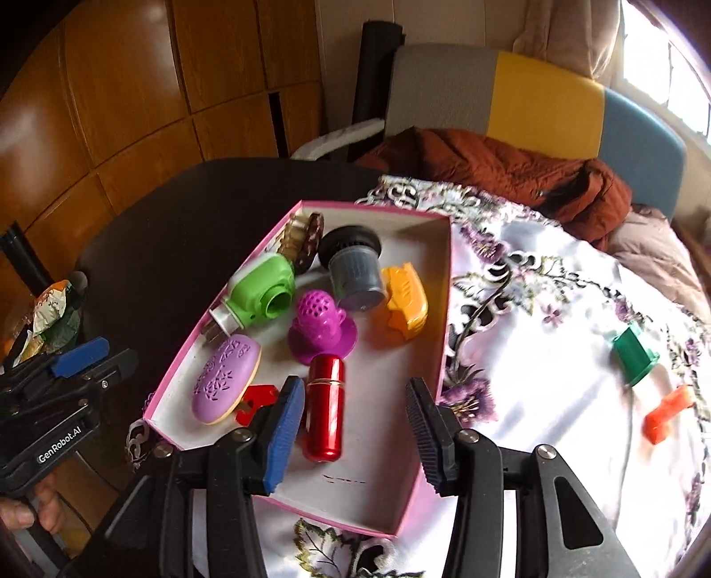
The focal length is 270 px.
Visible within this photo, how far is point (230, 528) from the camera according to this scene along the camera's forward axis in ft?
0.133

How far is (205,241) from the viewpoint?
0.344 meters

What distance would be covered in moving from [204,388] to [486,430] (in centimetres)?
19.7

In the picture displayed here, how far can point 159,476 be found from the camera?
0.051 meters

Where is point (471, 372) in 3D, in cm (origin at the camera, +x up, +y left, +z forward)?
(-4.7, -9.1, 19.4)

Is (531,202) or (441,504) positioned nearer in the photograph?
(441,504)

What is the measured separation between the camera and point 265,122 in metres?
0.927

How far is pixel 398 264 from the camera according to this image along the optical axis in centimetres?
27.2

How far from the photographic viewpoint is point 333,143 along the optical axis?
0.685 metres

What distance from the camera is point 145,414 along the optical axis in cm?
14.5

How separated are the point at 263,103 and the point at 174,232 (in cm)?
89.3

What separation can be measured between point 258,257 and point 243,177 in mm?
410

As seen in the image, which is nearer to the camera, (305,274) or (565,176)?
(305,274)

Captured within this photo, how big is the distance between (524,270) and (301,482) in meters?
0.298

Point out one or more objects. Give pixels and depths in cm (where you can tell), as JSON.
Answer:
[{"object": "pink-rimmed box", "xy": [441, 310]}, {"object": "shiny red cylinder", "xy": [325, 407], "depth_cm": 16.0}, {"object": "green-white plug", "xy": [262, 294], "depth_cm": 20.3}, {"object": "grey cylinder", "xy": [356, 271], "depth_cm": 21.1}, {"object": "rust jacket", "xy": [511, 178], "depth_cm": 50.7}, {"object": "magenta cup", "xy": [322, 320], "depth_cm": 18.9}]

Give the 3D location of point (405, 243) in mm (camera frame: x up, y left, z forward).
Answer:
(75, -57, 294)

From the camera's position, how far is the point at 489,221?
33.2 centimetres

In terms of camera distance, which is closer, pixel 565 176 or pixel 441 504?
pixel 441 504
